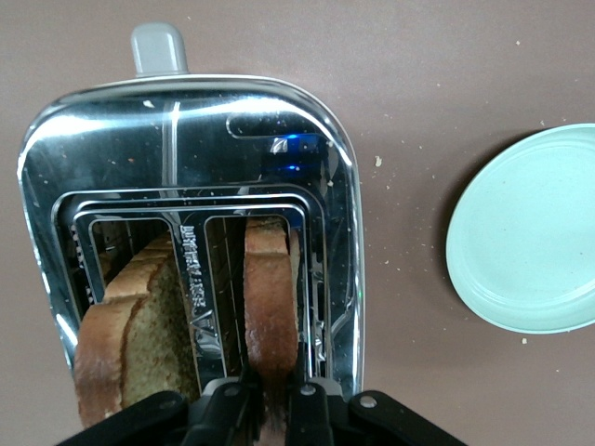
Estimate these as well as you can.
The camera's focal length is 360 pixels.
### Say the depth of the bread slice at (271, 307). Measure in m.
0.134 m

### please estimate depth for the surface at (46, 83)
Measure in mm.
311 mm

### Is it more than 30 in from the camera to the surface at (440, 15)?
no

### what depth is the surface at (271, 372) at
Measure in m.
0.133 m

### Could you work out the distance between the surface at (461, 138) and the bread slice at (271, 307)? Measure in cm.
26.2 cm

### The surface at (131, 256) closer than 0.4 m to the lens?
yes

